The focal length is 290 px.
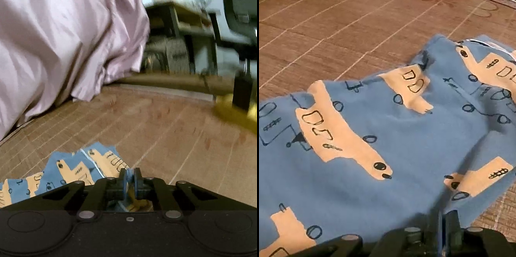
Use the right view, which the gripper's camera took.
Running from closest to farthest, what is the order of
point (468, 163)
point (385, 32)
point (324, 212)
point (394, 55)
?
point (324, 212) < point (468, 163) < point (394, 55) < point (385, 32)

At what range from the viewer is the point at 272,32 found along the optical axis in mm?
325

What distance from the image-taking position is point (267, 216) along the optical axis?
0.510ft

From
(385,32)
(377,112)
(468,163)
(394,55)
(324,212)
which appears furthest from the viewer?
(385,32)

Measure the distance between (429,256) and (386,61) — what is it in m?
0.223

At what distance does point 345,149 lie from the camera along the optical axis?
0.627ft

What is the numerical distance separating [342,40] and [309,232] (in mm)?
225

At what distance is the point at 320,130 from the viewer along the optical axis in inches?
7.76

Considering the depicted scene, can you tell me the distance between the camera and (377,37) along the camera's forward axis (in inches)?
12.67

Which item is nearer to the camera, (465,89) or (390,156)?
(390,156)

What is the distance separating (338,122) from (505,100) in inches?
5.58

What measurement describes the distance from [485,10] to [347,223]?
0.405m

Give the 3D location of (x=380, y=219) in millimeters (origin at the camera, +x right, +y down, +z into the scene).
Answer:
(-5, 51, 158)

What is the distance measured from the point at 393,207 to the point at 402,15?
289 mm

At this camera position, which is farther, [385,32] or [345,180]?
[385,32]

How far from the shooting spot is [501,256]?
7.2cm

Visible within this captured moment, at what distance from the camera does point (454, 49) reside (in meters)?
0.266

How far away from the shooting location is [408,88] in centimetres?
24.1

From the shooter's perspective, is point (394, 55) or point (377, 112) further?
point (394, 55)

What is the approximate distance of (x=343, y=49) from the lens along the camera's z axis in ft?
0.980

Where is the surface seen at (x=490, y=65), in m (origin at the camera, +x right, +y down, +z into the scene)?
(0.098, -0.063, 0.261)

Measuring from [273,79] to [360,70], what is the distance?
8.6 cm

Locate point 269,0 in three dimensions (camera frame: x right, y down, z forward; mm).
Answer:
(-194, -201, 397)
